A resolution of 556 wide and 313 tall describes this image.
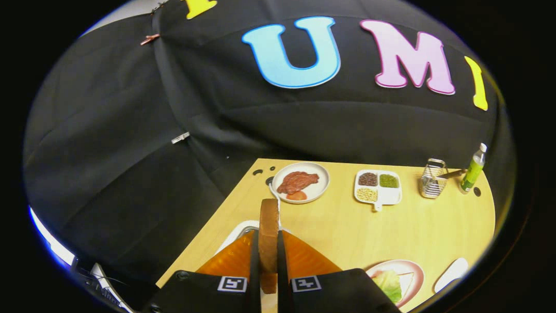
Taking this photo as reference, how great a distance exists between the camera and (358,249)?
13.02 inches

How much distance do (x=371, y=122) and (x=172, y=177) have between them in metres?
0.904

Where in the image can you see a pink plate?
[417, 270]

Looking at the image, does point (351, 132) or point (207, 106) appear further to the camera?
point (207, 106)

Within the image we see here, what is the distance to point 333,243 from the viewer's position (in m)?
0.371

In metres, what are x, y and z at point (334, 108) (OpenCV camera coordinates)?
(0.210, -0.206, 0.585)

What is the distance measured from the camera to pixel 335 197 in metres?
0.527

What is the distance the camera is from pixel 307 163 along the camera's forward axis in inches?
26.84

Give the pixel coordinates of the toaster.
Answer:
(238,233)

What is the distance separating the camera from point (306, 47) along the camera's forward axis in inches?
18.32

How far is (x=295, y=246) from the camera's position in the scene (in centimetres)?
10.8

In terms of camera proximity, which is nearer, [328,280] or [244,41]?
[328,280]

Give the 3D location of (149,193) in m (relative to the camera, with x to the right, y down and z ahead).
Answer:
(-0.568, 0.179, 0.575)

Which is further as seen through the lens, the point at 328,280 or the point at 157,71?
the point at 157,71

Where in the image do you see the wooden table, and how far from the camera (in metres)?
(348, 226), 0.409 metres

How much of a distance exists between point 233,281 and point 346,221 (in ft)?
1.487

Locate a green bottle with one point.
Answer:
(473, 170)

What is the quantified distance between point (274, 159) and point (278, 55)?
55.3 cm

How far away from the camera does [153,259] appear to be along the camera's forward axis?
20.07 inches

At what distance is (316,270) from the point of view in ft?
0.247

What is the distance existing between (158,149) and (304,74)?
70.3cm

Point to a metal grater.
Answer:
(432, 180)
